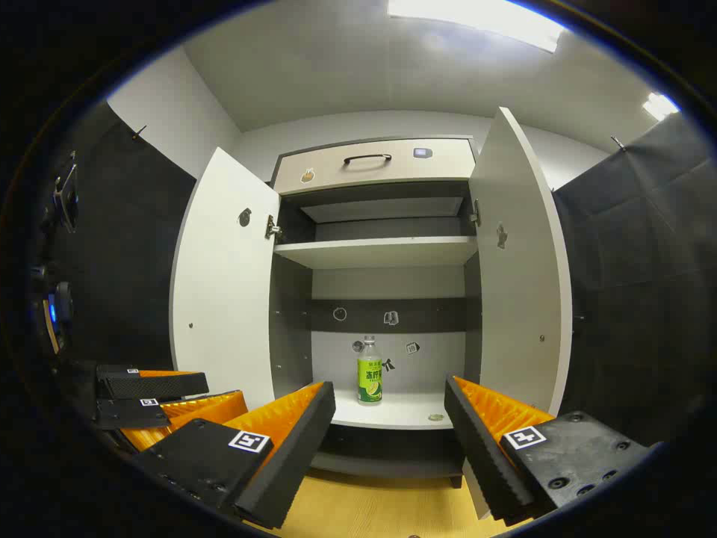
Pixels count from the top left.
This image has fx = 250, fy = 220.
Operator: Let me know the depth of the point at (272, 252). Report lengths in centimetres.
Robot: 53.6
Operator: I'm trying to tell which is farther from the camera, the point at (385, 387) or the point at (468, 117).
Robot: point at (468, 117)
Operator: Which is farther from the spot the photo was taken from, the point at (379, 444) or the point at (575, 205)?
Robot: point at (575, 205)
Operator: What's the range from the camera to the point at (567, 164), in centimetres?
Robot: 124.5
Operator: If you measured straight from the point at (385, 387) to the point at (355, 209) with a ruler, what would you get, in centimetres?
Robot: 63.7
